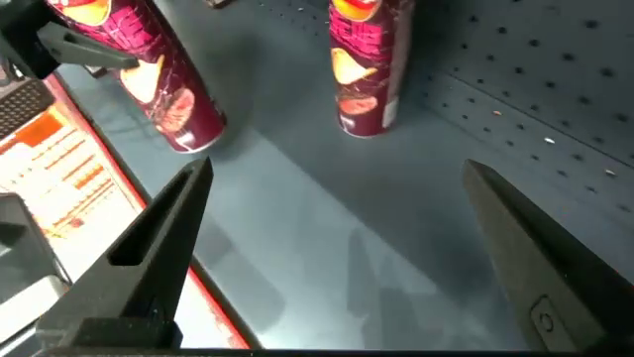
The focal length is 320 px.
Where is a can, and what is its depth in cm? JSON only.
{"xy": [126, 24], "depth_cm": 23.1}
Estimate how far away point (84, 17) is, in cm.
22.5
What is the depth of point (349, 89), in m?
0.309
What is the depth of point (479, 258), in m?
0.290
